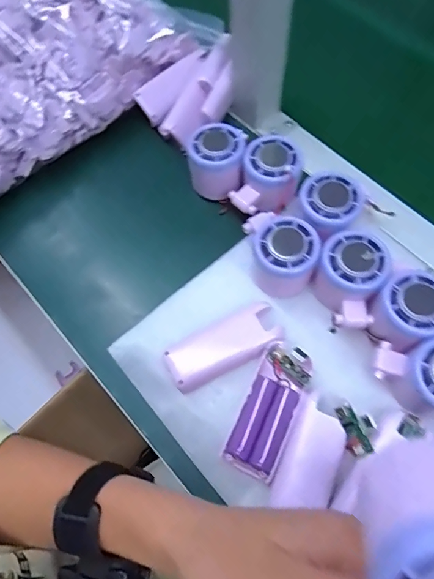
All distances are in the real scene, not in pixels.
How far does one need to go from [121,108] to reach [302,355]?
328 mm

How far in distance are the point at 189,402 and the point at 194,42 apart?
0.388 m

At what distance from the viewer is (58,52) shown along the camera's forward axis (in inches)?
16.28

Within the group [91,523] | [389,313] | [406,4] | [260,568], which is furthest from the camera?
[406,4]

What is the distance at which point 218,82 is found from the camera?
0.438 metres

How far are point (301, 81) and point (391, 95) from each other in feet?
0.430

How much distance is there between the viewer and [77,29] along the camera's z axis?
1.359 feet

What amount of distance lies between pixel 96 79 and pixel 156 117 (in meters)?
0.070

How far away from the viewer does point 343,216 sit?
0.354 metres

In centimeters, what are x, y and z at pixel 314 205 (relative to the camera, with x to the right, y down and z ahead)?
(8.5, -7.3, 36.2)

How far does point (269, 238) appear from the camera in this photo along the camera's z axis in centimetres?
35.1

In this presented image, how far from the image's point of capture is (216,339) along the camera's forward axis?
0.364 meters

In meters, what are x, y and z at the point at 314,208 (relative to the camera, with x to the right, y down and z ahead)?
(0.085, -0.071, 0.363)

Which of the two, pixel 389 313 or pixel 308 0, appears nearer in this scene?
pixel 389 313

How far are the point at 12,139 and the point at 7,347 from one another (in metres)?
0.592

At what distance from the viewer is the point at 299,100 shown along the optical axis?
561 mm

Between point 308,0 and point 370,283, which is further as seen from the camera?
point 308,0

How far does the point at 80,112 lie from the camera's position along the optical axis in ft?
1.428

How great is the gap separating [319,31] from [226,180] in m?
0.263

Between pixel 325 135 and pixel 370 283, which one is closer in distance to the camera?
pixel 370 283

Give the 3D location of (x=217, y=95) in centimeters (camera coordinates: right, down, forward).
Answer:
(0.0, -20.5, 43.9)

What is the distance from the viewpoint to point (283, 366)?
34.0cm

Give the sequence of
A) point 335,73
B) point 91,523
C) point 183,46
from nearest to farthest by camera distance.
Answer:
point 91,523, point 183,46, point 335,73
